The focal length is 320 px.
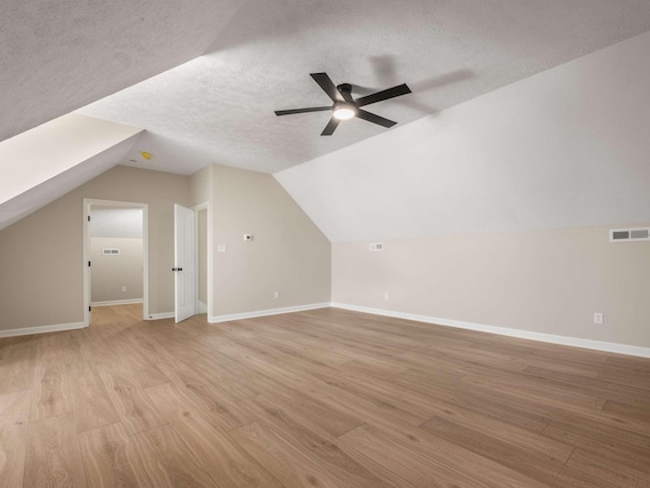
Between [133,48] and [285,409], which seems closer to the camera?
[133,48]

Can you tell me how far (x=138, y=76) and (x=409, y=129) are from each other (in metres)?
3.04

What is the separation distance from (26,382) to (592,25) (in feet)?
18.5

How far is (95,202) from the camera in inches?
226

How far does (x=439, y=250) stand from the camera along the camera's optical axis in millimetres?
5518

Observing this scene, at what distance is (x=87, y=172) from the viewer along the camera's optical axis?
4.64 meters

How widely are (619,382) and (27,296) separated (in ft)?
25.0

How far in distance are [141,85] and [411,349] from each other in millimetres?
4097

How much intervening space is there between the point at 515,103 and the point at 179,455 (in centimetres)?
411

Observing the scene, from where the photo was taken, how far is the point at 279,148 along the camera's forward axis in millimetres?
5017

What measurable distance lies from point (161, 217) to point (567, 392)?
668 cm

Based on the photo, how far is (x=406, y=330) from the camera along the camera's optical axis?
501cm

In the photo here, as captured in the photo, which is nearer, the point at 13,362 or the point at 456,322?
the point at 13,362

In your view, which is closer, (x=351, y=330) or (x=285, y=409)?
(x=285, y=409)

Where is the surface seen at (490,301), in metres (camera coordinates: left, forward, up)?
(-2.52, 4.84, -0.87)

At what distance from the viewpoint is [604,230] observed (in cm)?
383

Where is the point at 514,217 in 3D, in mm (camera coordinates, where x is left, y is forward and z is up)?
(-2655, 4441, 367)

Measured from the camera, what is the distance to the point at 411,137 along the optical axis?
4285mm

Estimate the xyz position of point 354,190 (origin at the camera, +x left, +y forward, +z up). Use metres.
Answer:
(-0.54, 5.78, 0.96)

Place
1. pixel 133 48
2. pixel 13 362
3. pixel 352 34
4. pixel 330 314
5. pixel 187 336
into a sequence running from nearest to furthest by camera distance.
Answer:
pixel 133 48, pixel 352 34, pixel 13 362, pixel 187 336, pixel 330 314

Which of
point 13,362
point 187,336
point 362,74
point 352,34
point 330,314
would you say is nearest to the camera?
point 352,34

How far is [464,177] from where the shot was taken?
437 centimetres

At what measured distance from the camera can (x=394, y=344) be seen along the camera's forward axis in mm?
4246
